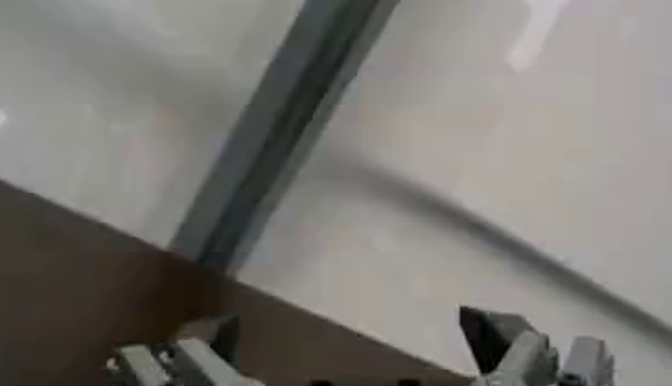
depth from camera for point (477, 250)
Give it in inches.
34.8
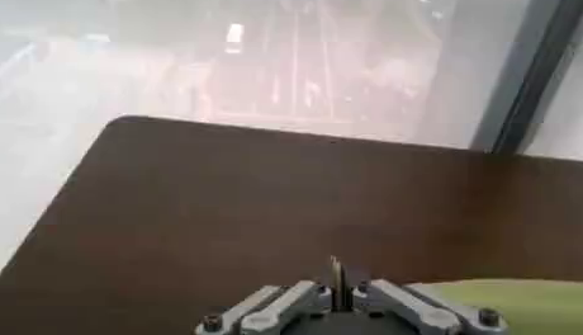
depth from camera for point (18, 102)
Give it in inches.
24.9
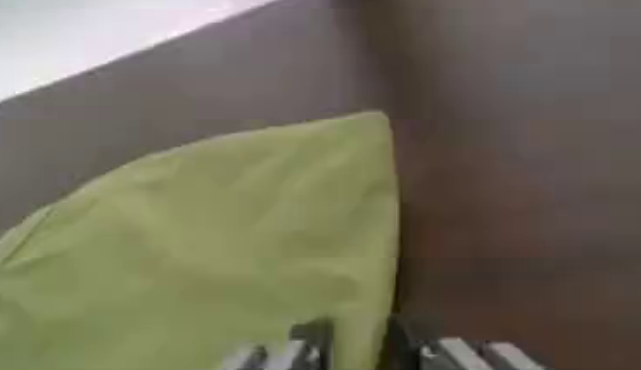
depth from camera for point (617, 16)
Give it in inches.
12.7
